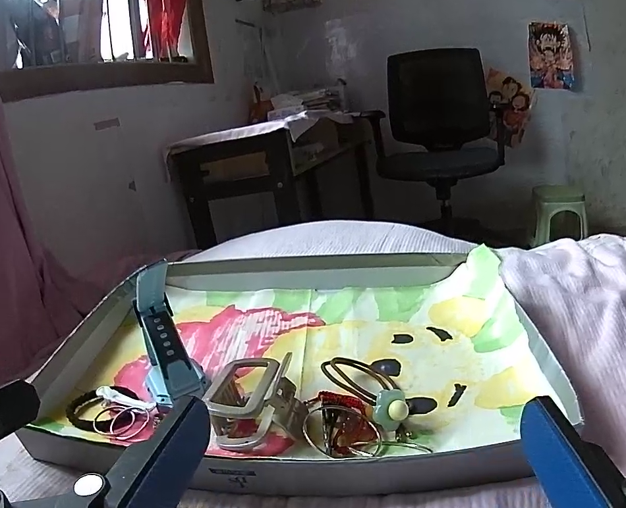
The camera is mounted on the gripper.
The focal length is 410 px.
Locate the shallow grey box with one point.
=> (359, 475)
